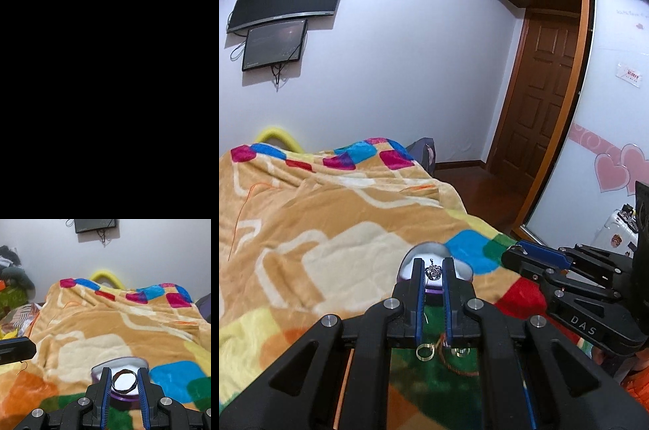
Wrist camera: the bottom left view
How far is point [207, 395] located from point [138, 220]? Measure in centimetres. 141.5
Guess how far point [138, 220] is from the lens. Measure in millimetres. 1112
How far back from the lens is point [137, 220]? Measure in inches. 43.9
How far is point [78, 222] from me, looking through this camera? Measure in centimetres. 116.4
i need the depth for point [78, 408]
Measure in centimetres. 6.9
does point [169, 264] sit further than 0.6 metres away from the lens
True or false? True.
